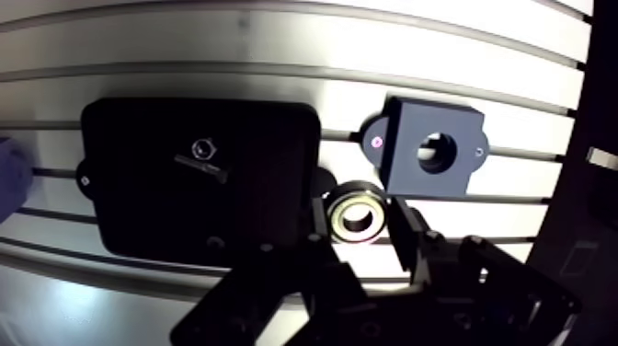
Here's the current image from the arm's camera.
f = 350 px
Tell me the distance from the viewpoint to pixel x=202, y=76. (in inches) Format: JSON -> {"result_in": 10.4}
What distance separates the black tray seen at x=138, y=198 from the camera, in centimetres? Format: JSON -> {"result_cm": 29.4}
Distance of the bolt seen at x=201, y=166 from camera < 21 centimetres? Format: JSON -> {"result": false}
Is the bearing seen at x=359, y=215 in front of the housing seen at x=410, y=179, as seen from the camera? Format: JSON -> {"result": true}
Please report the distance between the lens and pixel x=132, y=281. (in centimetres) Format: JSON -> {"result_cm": 34.5}
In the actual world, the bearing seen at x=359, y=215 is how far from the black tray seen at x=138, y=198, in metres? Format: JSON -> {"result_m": 0.206}
